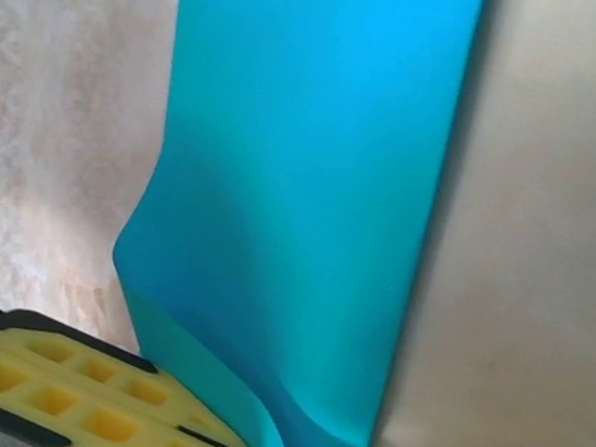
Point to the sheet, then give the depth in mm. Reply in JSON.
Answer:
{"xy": [339, 124], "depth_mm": 108}

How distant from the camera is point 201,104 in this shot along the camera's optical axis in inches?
5.73

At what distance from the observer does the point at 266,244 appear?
4.92 inches

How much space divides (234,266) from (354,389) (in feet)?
0.146

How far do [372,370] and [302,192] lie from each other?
37 mm

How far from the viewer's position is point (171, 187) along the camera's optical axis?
159mm

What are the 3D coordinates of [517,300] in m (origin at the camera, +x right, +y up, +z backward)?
(0.030, -0.011, -0.081)

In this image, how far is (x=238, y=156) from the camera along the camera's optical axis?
133 millimetres

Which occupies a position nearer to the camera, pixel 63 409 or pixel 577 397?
pixel 577 397

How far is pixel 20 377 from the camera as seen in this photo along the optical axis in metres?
0.111

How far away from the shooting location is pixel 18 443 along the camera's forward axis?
0.288 ft

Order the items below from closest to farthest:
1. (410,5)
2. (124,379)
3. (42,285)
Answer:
(410,5) < (124,379) < (42,285)

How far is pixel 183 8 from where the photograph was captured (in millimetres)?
152

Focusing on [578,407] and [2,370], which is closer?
[578,407]

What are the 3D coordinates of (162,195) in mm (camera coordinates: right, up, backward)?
(-38, 8, -163)

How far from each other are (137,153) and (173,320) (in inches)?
2.20

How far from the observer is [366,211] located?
10.3 centimetres
